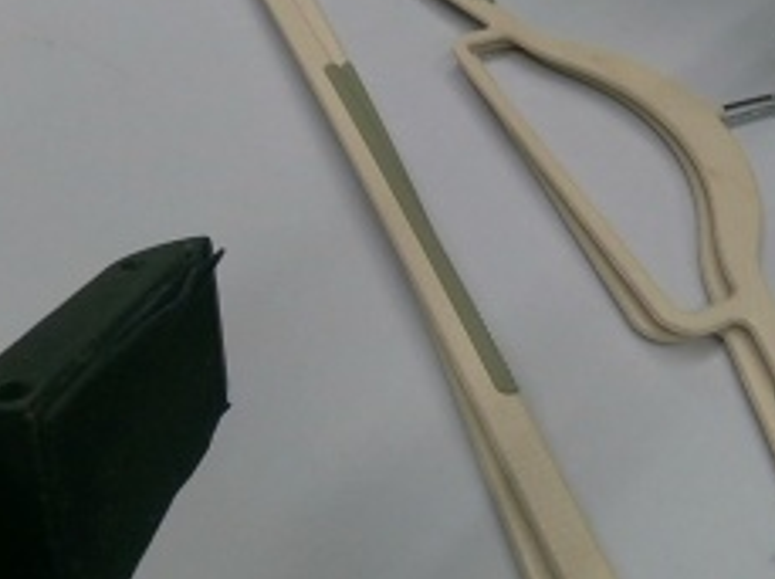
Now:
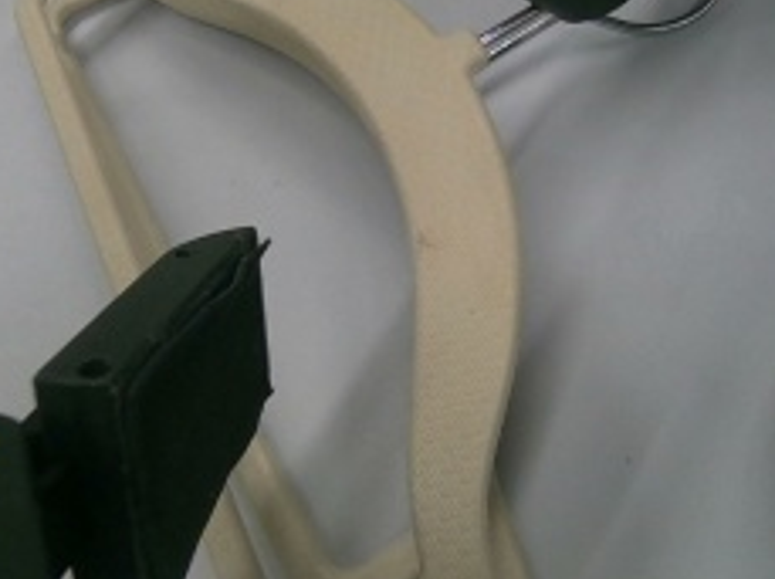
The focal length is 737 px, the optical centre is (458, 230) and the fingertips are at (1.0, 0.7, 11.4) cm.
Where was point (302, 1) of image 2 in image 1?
[626, 76]
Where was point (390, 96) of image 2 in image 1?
[689, 115]
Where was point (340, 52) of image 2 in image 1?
[654, 101]
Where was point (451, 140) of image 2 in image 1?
[725, 143]
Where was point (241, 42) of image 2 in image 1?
[582, 84]
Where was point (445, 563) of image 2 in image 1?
[745, 287]
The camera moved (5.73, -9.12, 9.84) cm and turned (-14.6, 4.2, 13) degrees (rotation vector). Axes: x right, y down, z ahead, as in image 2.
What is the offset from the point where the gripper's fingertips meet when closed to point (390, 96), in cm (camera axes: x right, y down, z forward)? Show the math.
Same point in image 1: (689, 115)
Lens distortion: small
With the camera's turn undone = (689, 115) rotated by (14.6, -4.2, -13) degrees = (592, -132)
Parallax in y = -132 − 96 = -228 px
Pixels from centre = -132 − 230 = -362 px
Depth = (focal length × move down − pixels from centre × move ahead) ÷ parallax = (737 × (-9.12) − (-362) × 9.84) ÷ (-228) = (-6721.44 − (-3562.08)) ÷ (-228) = -3159.36 ÷ (-228) = 13.9 cm
Right of the camera = (x − centre x) × depth ÷ focal length = (390 − 458) × 13.9 ÷ 737 = -1.3 cm
Down from the camera = (y − centre y) × depth ÷ focal length = (96 − 230) × 13.9 ÷ 737 = -2.5 cm
From the fingertips = (right, down, depth) − fingertips = (-1.3, -2.5, 13.9) − (1.0, 0.7, 11.4) = (-2.3, -3.2, 2.5) cm
Would closing now pinch that exact spot? no
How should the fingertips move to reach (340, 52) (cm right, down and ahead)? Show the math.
Same point in image 1: (654, 101)
Lens distortion: small
With the camera's turn undone = (654, 101) rotated by (14.6, -4.2, -13) degrees = (554, -140)
Parallax in x = 554 − 340 = 214 px
Pixels from centre = 554 − 458 = 96 px
Depth = (focal length × move right − pixels from centre × move ahead) ÷ parallax = (737 × 5.73 − 96 × 9.84) ÷ 214 = (4223.01 − 944.64) ÷ 214 = 3278.37 ÷ 214 = 15.3 cm
Right of the camera = (x − centre x) × depth ÷ focal length = (340 − 458) × 15.3 ÷ 737 = -2.4 cm
Down from the camera = (y − centre y) × depth ÷ focal length = (52 − 230) × 15.3 ÷ 737 = -3.7 cm
From the fingertips = (right, down, depth) − fingertips = (-2.4, -3.7, 15.3) − (1.0, 0.7, 11.4) = (-3.4, -4.4, 3.9) cm
Would closing now pinch that exact spot? no
